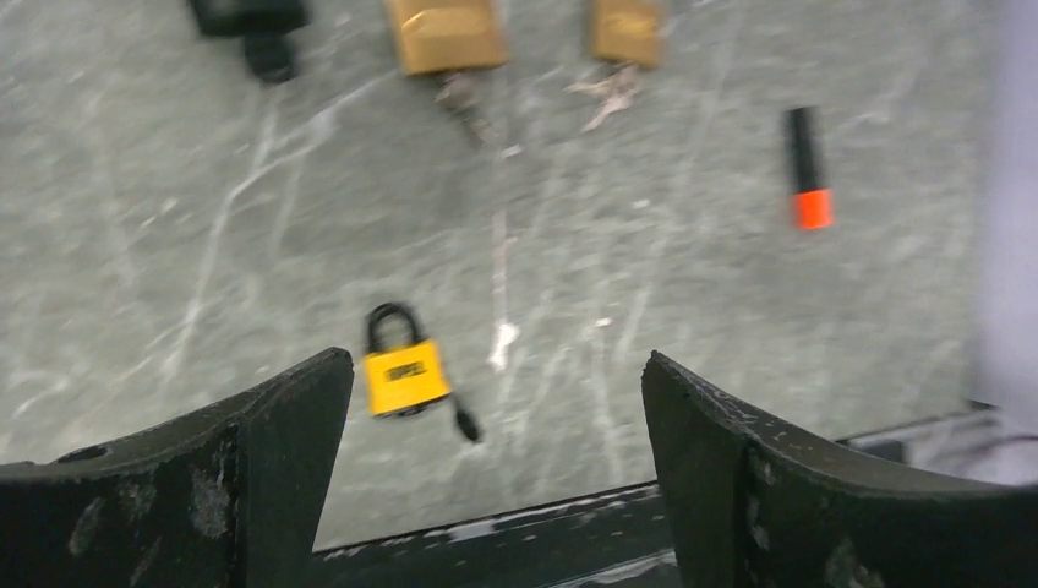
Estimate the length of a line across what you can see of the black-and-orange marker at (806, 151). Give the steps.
Actual span ≈ 10.7 cm
Endpoints: (801, 107), (815, 228)
Apparent span = √((815 − 801)² + (228 − 107)²) = 122 px
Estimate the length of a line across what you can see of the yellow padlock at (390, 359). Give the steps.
Actual span ≈ 4.3 cm
Endpoints: (364, 363), (437, 352)
Apparent span = √((437 − 364)² + (363 − 352)²) = 74 px
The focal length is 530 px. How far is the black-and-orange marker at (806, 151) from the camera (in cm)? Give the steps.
Distance = focal length × actual span ÷ apparent span = 530 × 10.7 ÷ 122 = 46.5 cm
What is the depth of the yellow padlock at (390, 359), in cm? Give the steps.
Distance = focal length × actual span ÷ apparent span = 530 × 4.3 ÷ 74 = 30.8 cm
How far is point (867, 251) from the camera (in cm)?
52.3
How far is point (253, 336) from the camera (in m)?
0.303
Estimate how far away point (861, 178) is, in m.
0.511
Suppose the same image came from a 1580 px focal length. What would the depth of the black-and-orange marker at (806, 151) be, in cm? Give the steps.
Distance = focal length × actual span ÷ apparent span = 1580 × 10.7 ÷ 122 = 138.6 cm
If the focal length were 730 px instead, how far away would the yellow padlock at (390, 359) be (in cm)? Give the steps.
Distance = focal length × actual span ÷ apparent span = 730 × 4.3 ÷ 74 = 42.4 cm
